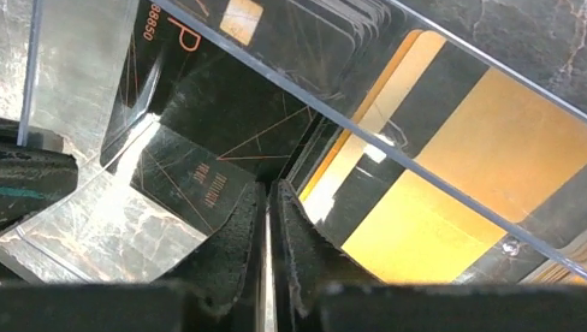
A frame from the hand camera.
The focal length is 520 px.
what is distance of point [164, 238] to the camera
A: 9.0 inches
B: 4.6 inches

A: 9.0 inches

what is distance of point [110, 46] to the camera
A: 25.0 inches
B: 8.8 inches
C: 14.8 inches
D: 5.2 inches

D: 5.2 inches

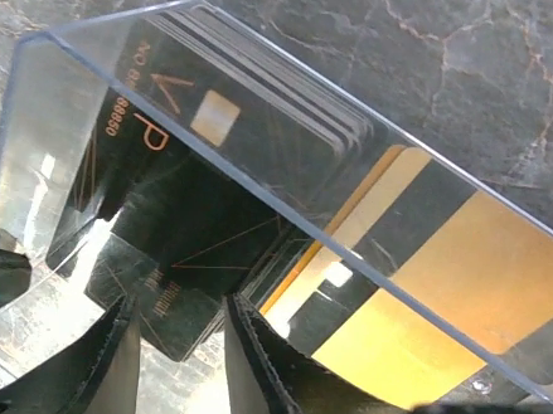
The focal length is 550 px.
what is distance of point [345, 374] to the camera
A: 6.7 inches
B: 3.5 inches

A: 6.7 inches

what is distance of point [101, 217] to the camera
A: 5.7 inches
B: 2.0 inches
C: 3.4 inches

A: 5.7 inches

